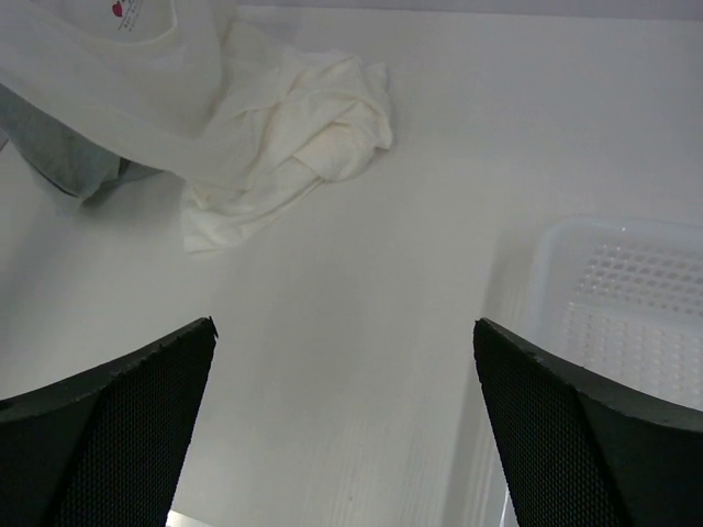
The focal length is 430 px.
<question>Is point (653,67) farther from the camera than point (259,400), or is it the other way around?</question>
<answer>Point (653,67), I'd say.</answer>
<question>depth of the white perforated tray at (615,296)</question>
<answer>I'd estimate 39.6 centimetres.</answer>
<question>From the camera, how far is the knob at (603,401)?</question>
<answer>I can't spot any knob.</answer>
